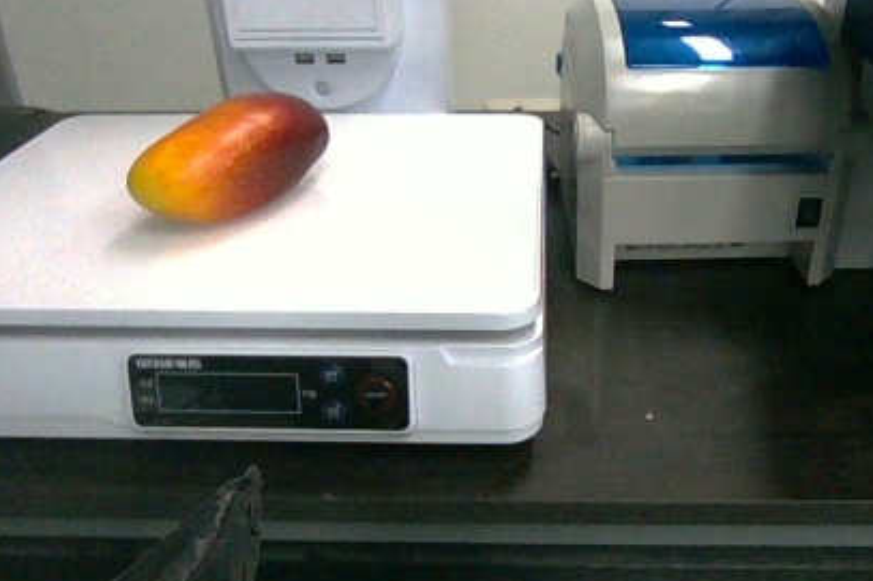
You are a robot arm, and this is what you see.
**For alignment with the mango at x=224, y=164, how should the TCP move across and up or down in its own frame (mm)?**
Left 168 mm, down 88 mm

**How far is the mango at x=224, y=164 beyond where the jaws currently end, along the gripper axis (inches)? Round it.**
Approximately 13 in

